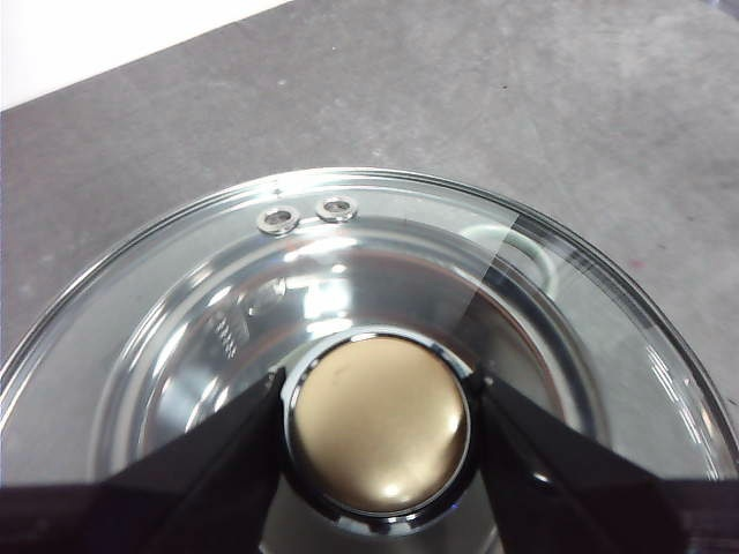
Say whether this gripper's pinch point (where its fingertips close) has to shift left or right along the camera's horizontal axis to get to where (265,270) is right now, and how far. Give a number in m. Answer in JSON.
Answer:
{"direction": "left", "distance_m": 0.038}

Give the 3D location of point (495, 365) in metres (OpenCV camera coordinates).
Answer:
(0.038, 0.029, 0.171)

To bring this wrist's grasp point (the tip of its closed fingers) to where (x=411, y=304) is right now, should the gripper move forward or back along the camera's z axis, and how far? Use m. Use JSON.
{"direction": "forward", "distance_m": 0.047}

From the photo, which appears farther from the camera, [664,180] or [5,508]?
[664,180]

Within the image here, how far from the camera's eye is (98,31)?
538 millimetres

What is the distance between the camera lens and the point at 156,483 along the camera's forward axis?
78 mm

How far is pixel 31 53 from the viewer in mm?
510

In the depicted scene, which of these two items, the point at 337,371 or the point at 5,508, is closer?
the point at 5,508

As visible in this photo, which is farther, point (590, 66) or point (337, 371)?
point (590, 66)

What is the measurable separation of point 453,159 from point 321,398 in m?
0.463

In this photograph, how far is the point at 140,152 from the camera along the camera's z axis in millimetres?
526

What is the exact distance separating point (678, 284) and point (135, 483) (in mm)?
495

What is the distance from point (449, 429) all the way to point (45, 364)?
0.120m

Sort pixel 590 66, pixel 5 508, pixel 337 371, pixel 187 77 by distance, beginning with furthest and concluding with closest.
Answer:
pixel 590 66 → pixel 187 77 → pixel 337 371 → pixel 5 508

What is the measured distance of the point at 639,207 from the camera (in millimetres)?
516

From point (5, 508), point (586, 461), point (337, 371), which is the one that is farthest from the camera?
point (337, 371)

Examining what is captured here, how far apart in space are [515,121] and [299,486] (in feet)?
1.780

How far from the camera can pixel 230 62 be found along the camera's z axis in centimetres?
60.5

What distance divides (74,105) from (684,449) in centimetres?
62.5

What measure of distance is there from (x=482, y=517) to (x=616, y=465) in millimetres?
46

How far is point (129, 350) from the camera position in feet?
0.522

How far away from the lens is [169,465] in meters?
0.084

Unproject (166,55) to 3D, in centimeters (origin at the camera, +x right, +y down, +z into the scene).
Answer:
(-24.3, -25.6, 60.7)

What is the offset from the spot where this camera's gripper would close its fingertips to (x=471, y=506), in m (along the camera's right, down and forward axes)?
(0.021, 0.024, -0.015)

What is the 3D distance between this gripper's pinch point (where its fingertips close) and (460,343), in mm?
53

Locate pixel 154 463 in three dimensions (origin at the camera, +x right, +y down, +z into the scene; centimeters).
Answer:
(-3.6, 3.0, 8.5)

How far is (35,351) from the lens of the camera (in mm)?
153
